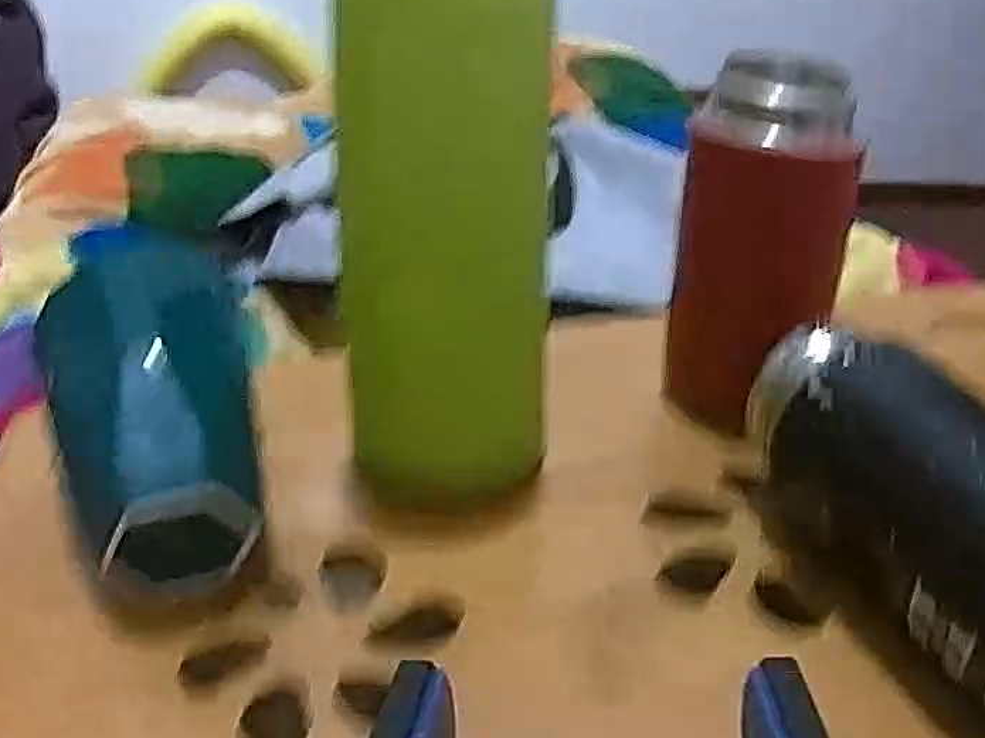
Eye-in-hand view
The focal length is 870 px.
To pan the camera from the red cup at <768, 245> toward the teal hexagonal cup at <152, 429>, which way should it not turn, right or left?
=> right
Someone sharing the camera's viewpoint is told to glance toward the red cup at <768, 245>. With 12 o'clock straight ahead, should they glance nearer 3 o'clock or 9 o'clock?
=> 3 o'clock
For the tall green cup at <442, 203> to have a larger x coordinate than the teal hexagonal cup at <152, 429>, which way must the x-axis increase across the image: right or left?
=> right
